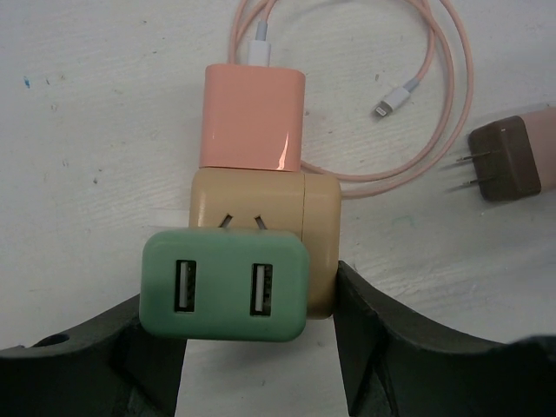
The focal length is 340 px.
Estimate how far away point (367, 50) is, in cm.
18.7
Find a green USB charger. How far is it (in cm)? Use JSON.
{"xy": [219, 284], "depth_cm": 7.8}
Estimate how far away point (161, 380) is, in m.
0.101
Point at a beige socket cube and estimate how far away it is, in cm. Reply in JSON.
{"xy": [300, 203], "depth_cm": 12.5}
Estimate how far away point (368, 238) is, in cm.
18.4
